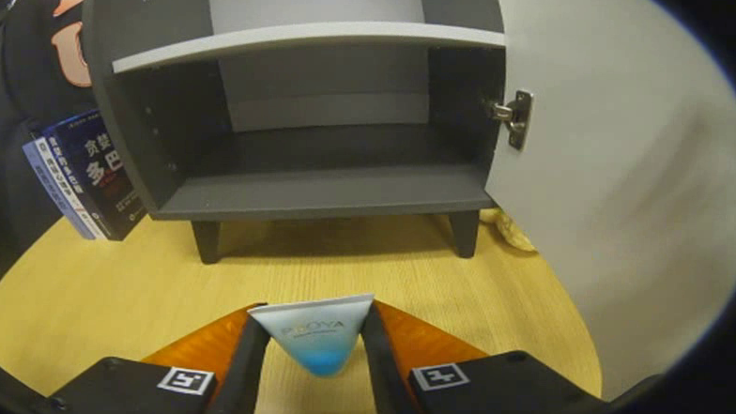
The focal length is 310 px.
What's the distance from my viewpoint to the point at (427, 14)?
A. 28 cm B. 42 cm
B. 42 cm
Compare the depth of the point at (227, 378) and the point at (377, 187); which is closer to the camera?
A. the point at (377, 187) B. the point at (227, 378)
B. the point at (227, 378)
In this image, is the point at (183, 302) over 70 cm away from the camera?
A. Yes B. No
B. No
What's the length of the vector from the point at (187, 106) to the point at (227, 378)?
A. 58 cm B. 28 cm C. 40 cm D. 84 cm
C. 40 cm
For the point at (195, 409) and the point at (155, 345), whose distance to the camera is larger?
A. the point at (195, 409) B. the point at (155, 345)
B. the point at (155, 345)
